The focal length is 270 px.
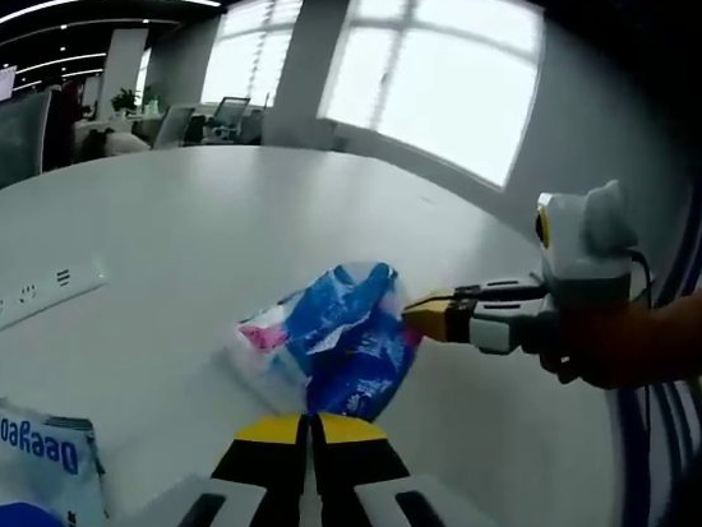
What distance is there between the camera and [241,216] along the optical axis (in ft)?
1.025

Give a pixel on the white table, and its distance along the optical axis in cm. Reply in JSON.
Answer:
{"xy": [221, 217], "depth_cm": 29.8}

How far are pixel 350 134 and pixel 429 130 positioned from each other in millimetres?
709

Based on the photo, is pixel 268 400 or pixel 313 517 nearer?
pixel 313 517

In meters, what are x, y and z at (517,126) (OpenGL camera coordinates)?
(1.234, 1.013, -1.521)

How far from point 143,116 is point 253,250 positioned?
3199mm

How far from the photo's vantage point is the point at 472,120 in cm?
170.8

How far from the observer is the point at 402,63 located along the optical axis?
1.824 metres

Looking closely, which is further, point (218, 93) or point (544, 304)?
point (218, 93)

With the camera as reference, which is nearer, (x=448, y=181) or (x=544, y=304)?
(x=544, y=304)

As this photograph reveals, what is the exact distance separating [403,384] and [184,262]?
0.213 m

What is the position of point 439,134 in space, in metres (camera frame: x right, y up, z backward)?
(0.716, 1.023, -1.894)

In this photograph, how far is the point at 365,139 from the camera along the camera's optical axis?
7.168 feet

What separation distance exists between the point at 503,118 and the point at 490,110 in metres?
0.111

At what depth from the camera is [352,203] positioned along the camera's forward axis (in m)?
0.443

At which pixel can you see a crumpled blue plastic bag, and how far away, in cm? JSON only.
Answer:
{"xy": [342, 338], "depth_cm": 14.2}

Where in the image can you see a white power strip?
(17,304)

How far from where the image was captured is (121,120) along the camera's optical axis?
171.0 centimetres

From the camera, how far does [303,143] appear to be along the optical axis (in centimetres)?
151.8

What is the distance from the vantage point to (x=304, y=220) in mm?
343
